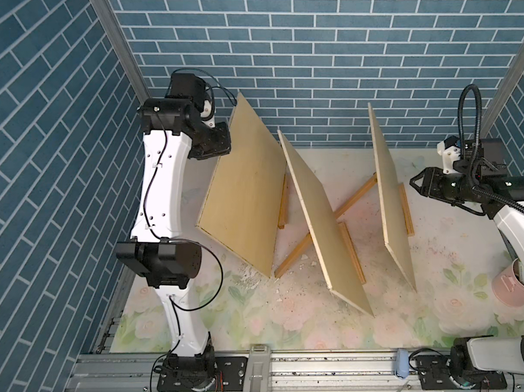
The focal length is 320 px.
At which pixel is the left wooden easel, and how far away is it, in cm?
(283, 215), 96.7 cm
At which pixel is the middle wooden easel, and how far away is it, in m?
(285, 217), 0.963 m
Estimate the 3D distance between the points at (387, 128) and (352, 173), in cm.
21.9
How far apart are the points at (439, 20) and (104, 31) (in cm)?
93.6
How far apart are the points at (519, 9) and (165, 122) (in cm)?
96.3
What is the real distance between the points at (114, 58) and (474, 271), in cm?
123.2
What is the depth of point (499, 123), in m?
1.109
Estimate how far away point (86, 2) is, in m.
0.815
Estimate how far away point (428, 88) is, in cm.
106.9
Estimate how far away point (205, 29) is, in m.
0.917
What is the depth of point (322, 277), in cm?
57.8
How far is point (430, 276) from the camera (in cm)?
91.3
